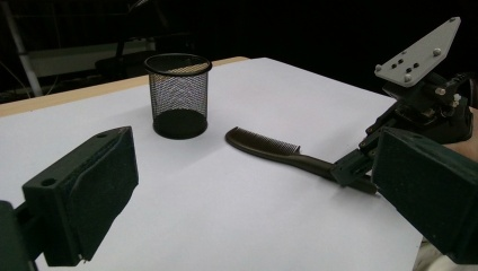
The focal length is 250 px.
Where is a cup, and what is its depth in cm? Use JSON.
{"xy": [169, 76], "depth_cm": 29.6}
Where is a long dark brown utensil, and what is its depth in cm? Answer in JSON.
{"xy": [253, 143], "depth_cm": 34.7}
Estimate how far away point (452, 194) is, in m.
0.064
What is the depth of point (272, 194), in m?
0.279
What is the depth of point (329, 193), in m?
0.289
